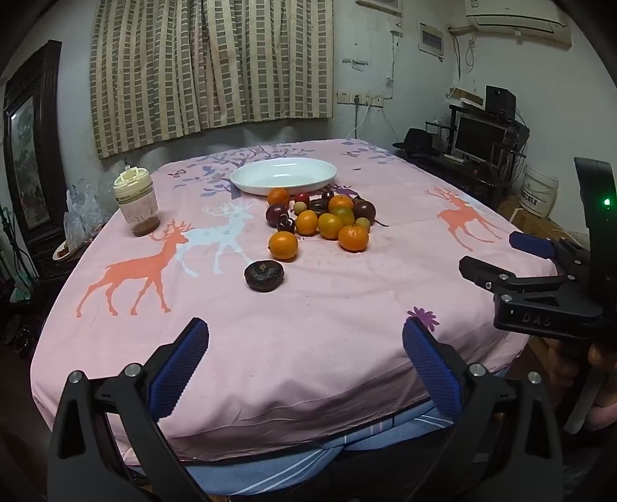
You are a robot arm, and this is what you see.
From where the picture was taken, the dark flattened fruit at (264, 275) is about 27cm away.
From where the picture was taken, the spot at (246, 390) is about 17cm away.
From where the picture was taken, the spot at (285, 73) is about 104cm away.
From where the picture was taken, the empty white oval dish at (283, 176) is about 60cm away.
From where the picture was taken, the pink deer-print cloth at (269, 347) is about 20cm away.
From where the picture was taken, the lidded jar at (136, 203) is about 35cm away.
